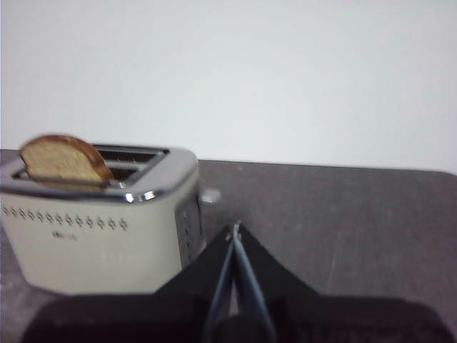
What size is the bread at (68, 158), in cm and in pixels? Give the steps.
Physical size: about 10.5 cm
Endpoints: (20, 156), (103, 160)
Apparent size = sqrt((103 - 20)^2 + (160 - 156)^2) = 83 px
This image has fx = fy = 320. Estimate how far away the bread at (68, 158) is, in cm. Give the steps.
Depth = focal length * physical size / apparent size = 320 * 10.5 / 83 = 40.5 cm
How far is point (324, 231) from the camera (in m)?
0.568
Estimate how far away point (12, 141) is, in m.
1.013
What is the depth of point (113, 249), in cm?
37.1
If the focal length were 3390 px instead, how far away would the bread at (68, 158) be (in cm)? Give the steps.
Depth = focal length * physical size / apparent size = 3390 * 10.5 / 83 = 428.9 cm
